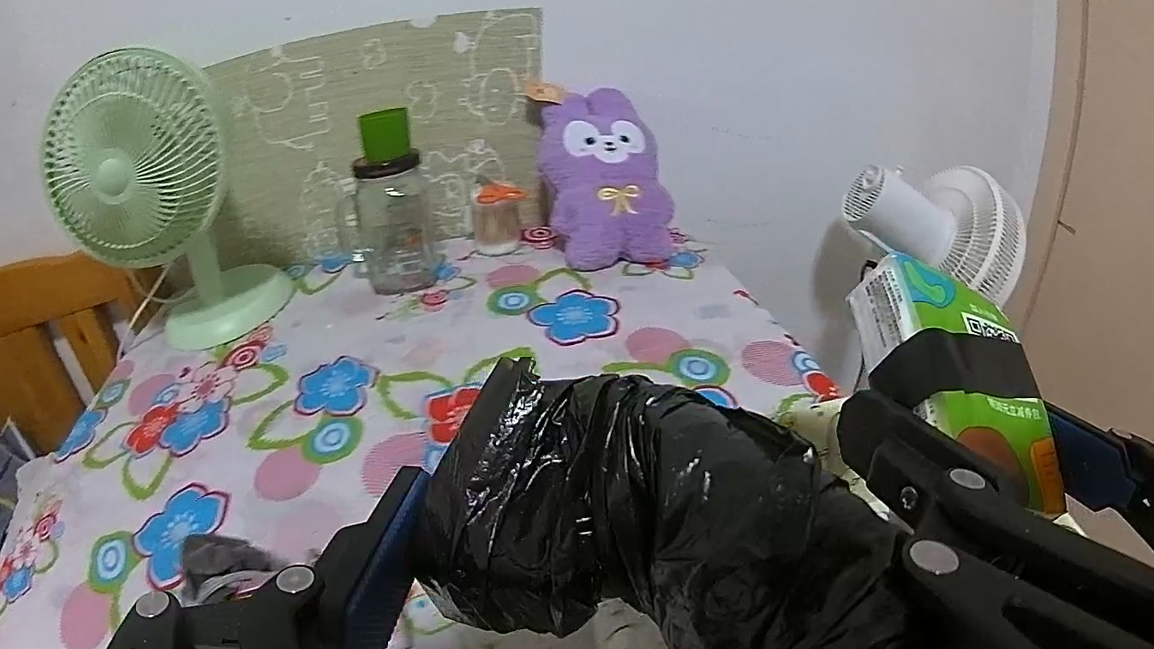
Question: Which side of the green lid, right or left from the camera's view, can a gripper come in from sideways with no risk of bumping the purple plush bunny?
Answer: left

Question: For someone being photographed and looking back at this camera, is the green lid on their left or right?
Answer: right

